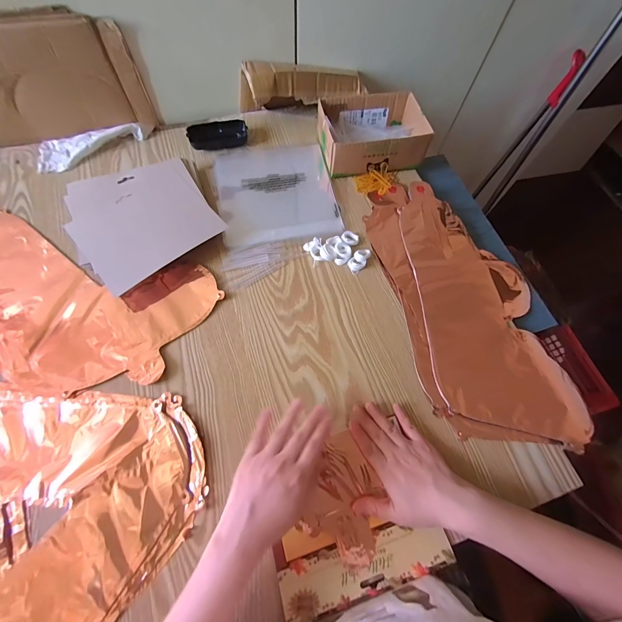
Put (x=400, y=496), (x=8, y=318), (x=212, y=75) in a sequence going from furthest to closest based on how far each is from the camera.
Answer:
(x=212, y=75), (x=8, y=318), (x=400, y=496)

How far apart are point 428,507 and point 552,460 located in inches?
7.78

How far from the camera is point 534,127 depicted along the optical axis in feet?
2.894

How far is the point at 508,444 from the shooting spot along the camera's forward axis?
398mm

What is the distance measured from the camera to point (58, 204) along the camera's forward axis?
1.714ft

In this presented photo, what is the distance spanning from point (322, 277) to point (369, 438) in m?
0.244

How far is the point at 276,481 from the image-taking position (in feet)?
0.983

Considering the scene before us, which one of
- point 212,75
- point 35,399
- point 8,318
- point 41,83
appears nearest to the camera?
point 35,399

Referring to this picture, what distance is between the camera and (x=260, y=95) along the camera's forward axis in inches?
22.29

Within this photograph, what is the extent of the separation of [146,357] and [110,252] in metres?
0.177

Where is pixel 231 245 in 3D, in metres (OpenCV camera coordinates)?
(-0.130, -0.108, 0.491)

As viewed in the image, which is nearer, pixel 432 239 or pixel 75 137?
pixel 432 239

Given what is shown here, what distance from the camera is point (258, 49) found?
670 millimetres

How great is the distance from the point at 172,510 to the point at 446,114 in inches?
42.94

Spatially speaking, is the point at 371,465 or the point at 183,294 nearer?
the point at 371,465

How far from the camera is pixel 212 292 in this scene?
1.508 feet

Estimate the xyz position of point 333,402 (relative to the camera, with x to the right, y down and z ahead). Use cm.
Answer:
(3.0, 12.3, 40.4)

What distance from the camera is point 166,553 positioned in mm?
332

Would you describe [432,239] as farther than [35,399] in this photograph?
Yes

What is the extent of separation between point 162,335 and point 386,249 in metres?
0.375

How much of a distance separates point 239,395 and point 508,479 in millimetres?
360

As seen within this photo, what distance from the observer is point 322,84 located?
60.3 cm

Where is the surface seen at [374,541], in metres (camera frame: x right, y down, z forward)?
(0.072, 0.263, 0.342)
